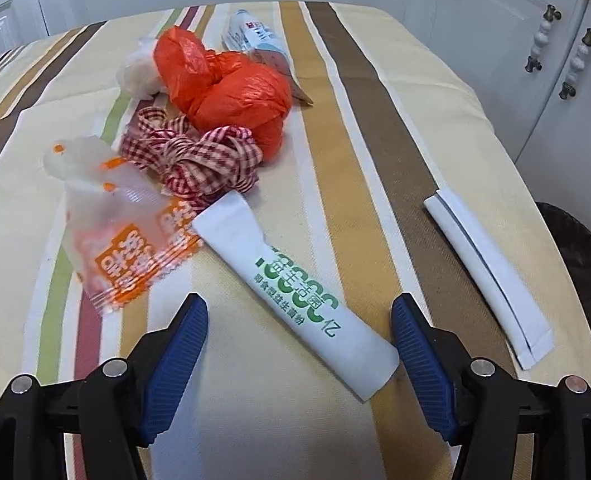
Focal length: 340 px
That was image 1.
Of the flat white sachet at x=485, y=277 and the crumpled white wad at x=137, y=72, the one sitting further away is the crumpled white wad.
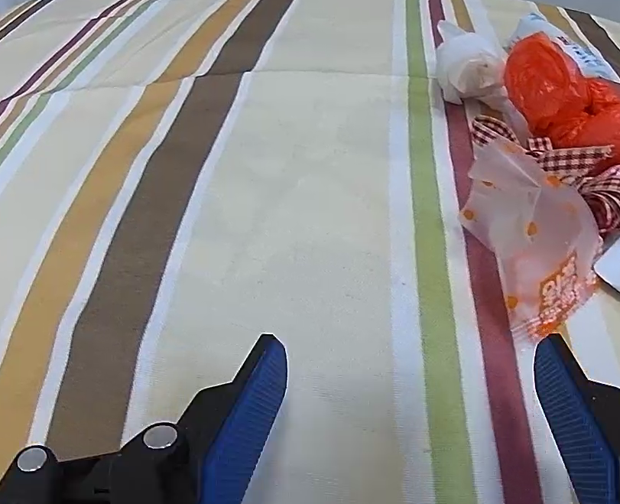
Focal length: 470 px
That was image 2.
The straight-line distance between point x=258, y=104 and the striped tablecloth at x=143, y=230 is 10.0 cm.
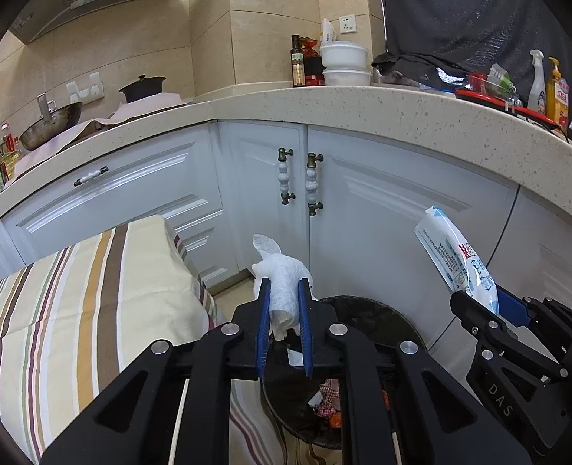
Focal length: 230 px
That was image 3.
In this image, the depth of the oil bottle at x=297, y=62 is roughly 65.9 cm.
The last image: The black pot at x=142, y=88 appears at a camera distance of 60.6 cm.
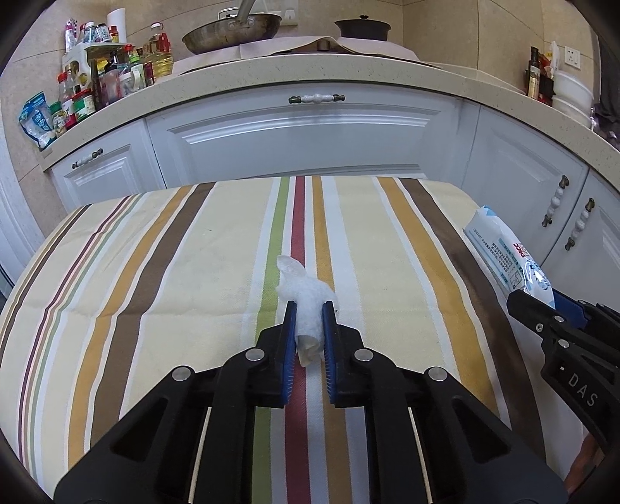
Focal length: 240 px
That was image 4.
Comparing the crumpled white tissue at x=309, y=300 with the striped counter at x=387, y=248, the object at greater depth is the striped counter.
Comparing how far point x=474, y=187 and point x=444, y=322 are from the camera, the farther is point x=474, y=187.
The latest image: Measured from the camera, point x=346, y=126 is 49.4 cm away.
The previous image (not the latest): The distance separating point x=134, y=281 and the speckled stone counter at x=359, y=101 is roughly 35.2 cm.
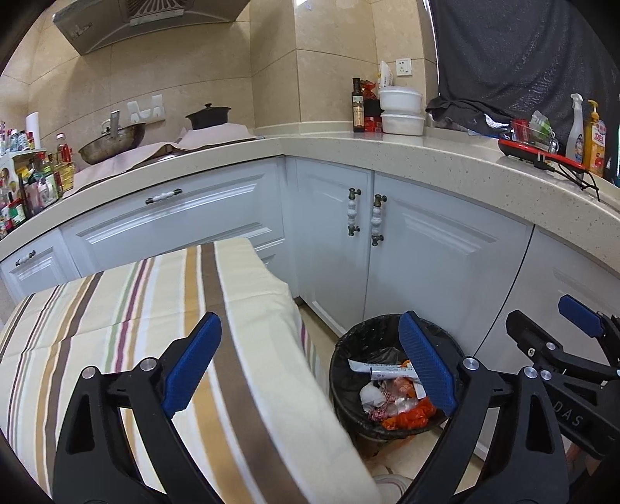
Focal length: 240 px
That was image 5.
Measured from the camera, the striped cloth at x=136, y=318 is 27.5 cm away.
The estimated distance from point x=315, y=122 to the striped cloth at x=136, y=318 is 87.0 cm.
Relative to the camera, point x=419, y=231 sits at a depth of 43.0 cm.
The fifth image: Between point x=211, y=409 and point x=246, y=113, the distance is 133.7 cm.
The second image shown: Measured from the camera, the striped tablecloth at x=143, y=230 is 19.2 cm away.
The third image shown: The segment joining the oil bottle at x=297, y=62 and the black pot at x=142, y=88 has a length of 58.6 cm.
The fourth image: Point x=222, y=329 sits 14.9 cm from the camera.
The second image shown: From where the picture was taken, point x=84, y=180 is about 21.6 cm away.
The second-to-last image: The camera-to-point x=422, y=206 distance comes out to 25.3 cm.
